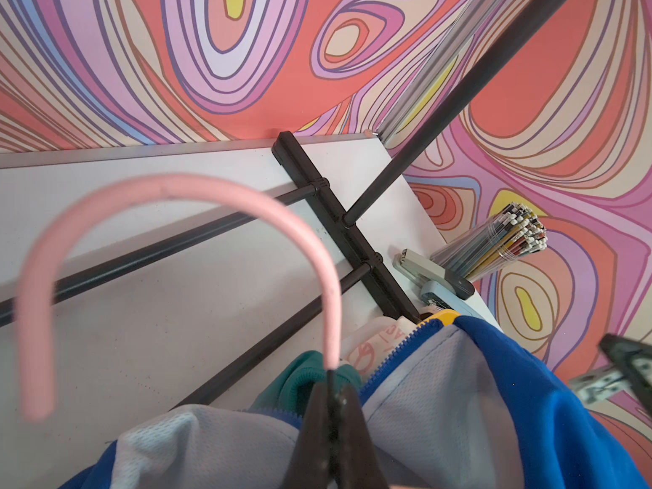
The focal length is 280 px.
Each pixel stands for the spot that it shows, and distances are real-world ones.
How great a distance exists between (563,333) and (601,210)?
0.778ft

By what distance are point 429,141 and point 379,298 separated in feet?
0.801

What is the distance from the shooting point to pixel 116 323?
30.2 centimetres

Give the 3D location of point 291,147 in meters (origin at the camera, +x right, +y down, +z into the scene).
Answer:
(-0.061, -0.161, 0.500)

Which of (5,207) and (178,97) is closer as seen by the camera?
(5,207)

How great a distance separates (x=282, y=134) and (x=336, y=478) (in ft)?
1.642

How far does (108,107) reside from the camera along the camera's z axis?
1.202ft

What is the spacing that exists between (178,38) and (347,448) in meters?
0.437

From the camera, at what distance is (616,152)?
0.446 meters

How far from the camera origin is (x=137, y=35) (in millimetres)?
321

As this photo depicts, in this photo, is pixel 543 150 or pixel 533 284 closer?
pixel 543 150

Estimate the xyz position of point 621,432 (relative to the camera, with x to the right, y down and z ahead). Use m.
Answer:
(0.563, 0.336, 0.539)

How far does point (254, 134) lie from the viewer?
21.04 inches

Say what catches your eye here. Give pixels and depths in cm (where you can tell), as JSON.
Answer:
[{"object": "pink hanger", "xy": [166, 192]}, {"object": "blue hooded jacket", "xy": [534, 407], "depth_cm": 12.9}]

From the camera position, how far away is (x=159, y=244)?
0.328 meters

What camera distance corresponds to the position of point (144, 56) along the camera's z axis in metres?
0.341

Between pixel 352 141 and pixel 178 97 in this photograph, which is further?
pixel 352 141

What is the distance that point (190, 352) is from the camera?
0.322 metres
